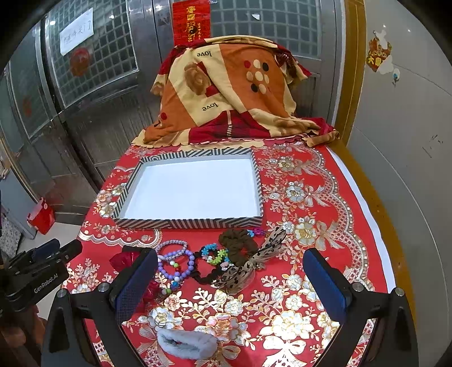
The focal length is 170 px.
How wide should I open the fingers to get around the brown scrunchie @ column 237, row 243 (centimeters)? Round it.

About 5 centimeters

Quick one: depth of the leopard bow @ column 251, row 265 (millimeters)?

About 267 millimeters

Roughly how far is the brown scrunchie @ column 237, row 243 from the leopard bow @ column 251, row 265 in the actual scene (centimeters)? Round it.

About 5 centimeters

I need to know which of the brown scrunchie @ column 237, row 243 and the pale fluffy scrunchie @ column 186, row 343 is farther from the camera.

The brown scrunchie

